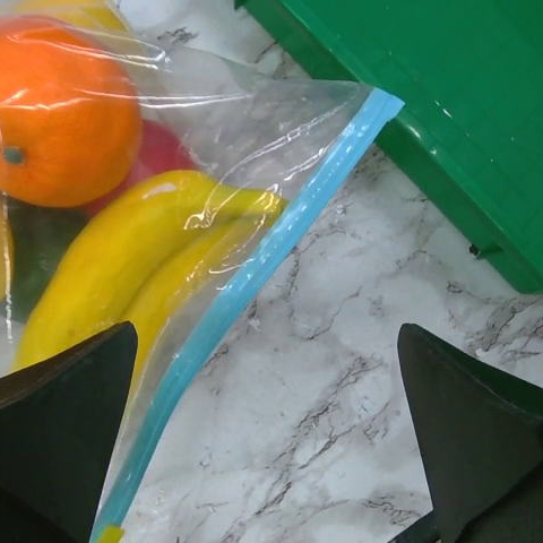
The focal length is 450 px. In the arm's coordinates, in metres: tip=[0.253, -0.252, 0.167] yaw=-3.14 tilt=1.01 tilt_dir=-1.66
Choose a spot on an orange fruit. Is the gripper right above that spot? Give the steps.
Orange fruit: at (42, 104)
Where the gripper would land: (243, 334)
Gap right in the image ≈ -0.080 m
Gap up in the image ≈ 0.081 m
Image right, in the arm's axes = (cos(yaw), sin(yaw)) = (cos(-3.14), sin(-3.14)) = (-1.000, -0.002)
Image up, in the arm's axes = (-sin(yaw), cos(yaw)) = (0.002, -1.000)
Move = gap right * image right + gap up * image up = -0.080 * (-1.000, -0.002) + 0.081 * (0.002, -1.000) = (0.080, -0.081) m
New position = tip + move = (0.253, -0.252) + (0.080, -0.081) = (0.333, -0.333) m
Distance to move = sqrt(0.080^2 + (-0.081)^2) = 0.114 m
Lined up (within 0.02 m)? 0.114 >= 0.02, so no
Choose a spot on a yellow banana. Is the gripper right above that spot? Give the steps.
Yellow banana: at (173, 206)
Where the gripper would land: (243, 334)
Gap right in the image ≈ -0.038 m
Gap up in the image ≈ 0.058 m
Image right, in the arm's axes = (cos(yaw), sin(yaw)) = (cos(-3.14), sin(-3.14)) = (-1.000, -0.002)
Image up, in the arm's axes = (-sin(yaw), cos(yaw)) = (0.002, -1.000)
Move = gap right * image right + gap up * image up = -0.038 * (-1.000, -0.002) + 0.058 * (0.002, -1.000) = (0.038, -0.058) m
New position = tip + move = (0.253, -0.252) + (0.038, -0.058) = (0.291, -0.310) m
Distance to move = sqrt(0.038^2 + (-0.058)^2) = 0.069 m
Lined up (within 0.02 m)? 0.069 >= 0.02, so no
